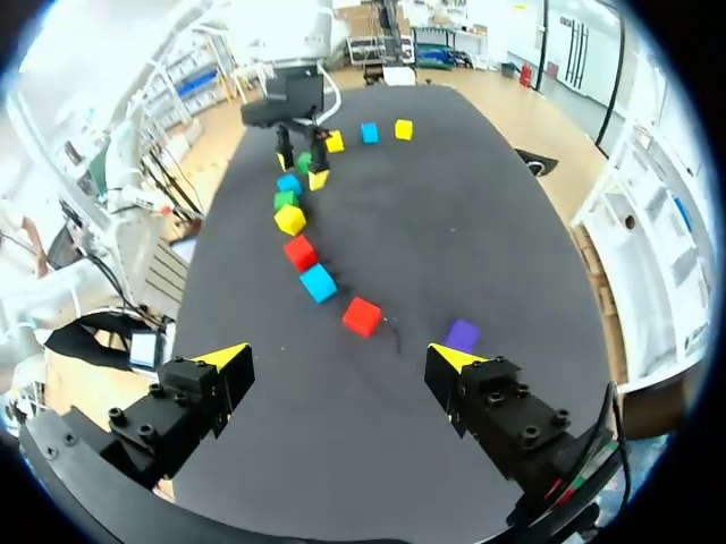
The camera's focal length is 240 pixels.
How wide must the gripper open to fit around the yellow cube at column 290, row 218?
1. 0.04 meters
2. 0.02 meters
1.
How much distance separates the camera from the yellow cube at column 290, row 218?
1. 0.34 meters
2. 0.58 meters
1.
